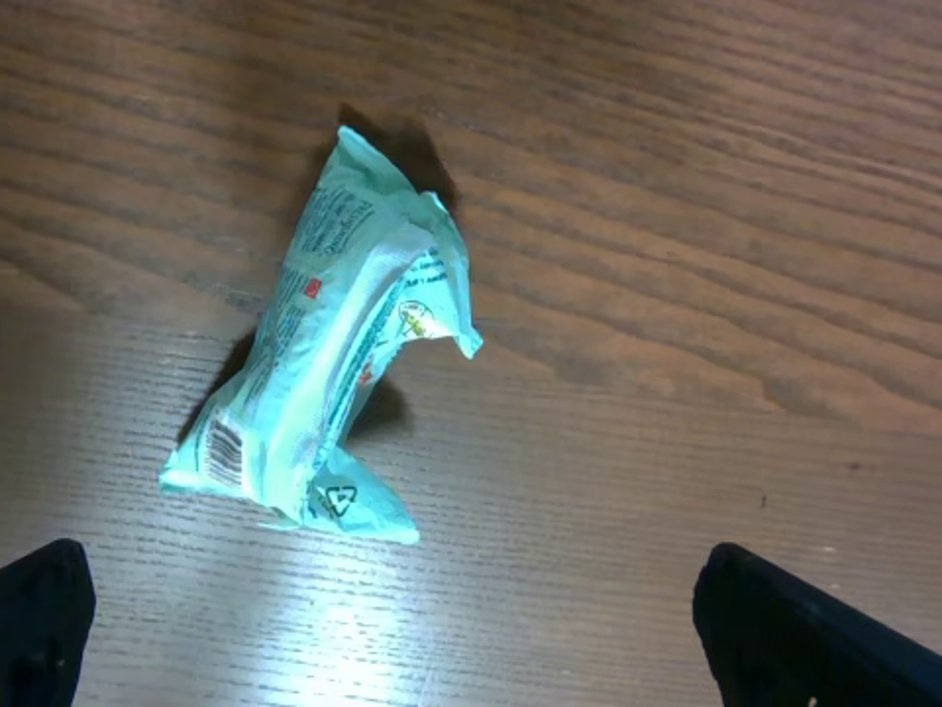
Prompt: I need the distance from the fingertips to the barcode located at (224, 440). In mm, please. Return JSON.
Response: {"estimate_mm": 98}

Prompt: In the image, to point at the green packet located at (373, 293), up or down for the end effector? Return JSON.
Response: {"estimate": "up"}

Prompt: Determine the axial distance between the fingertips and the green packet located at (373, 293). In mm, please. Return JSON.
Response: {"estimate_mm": 87}

